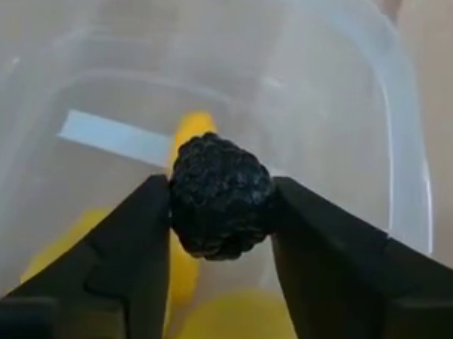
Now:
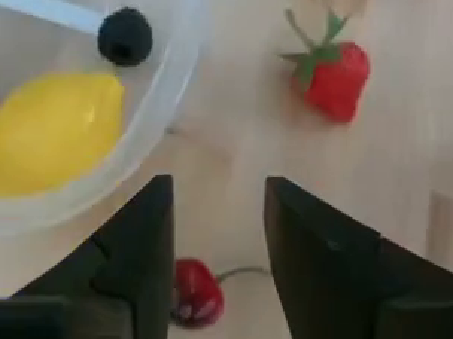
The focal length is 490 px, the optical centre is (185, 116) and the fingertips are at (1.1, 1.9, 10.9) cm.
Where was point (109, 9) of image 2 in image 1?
[272, 172]
